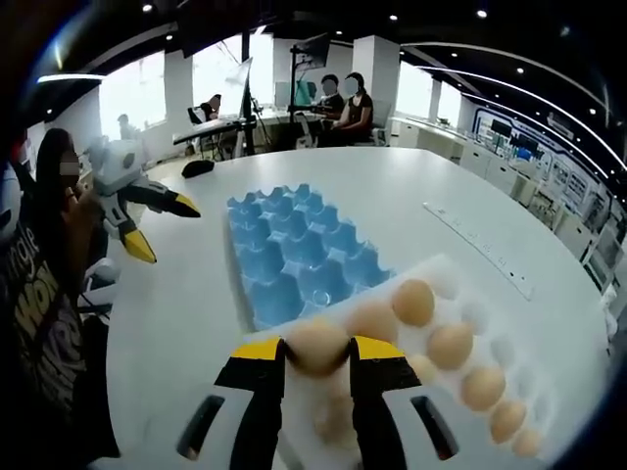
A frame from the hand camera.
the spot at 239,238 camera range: 232 mm
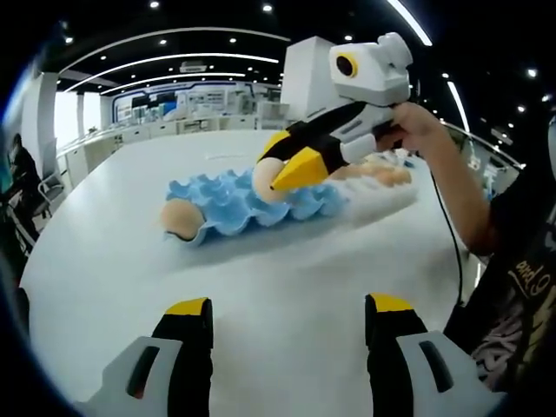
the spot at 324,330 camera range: 115 mm
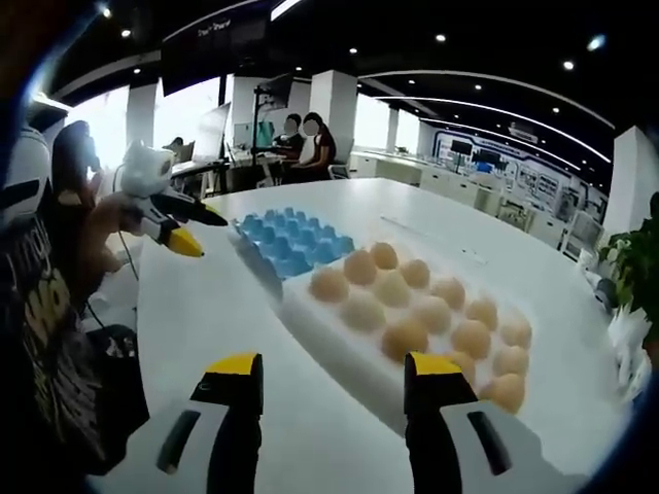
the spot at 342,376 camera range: 172 mm
